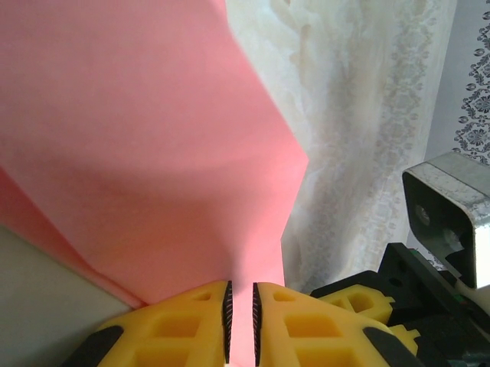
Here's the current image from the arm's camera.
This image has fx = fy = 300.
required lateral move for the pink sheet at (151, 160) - left
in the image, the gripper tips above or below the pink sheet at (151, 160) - below
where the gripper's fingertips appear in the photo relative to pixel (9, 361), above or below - above
